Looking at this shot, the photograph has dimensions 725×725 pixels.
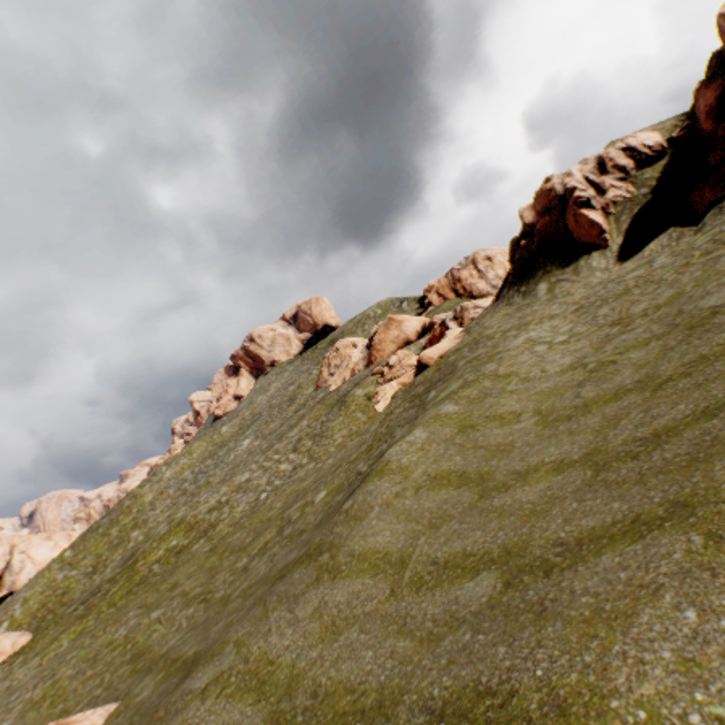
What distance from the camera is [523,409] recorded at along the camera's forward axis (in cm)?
1553

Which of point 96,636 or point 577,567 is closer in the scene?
point 577,567

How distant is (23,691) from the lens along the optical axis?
80.7 feet

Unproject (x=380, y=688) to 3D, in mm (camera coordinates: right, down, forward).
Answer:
(225, 4367, 6946)

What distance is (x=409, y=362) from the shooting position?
179 ft

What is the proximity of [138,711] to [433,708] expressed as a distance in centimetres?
1136

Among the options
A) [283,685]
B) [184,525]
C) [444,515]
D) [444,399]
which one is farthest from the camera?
[184,525]

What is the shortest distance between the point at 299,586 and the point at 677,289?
15092mm

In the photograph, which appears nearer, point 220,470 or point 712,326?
point 712,326

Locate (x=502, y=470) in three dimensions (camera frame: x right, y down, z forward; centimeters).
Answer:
(333, 260, 1247)

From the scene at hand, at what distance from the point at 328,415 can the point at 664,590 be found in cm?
5073

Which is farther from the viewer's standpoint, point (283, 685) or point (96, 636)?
point (96, 636)

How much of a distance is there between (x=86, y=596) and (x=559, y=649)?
59.3 meters

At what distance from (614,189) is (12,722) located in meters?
38.9

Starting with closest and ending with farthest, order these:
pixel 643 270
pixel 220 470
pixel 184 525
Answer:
pixel 643 270 → pixel 184 525 → pixel 220 470

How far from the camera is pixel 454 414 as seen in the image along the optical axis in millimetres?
17744

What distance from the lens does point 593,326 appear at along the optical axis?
64.4ft

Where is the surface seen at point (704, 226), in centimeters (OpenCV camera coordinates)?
(1478, -585, 2281)

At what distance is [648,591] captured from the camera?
5.01 m

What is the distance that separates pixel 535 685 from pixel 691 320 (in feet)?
40.1

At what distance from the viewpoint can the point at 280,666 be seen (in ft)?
31.2

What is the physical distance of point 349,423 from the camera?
4909 centimetres

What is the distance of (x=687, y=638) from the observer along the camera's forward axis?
425 cm
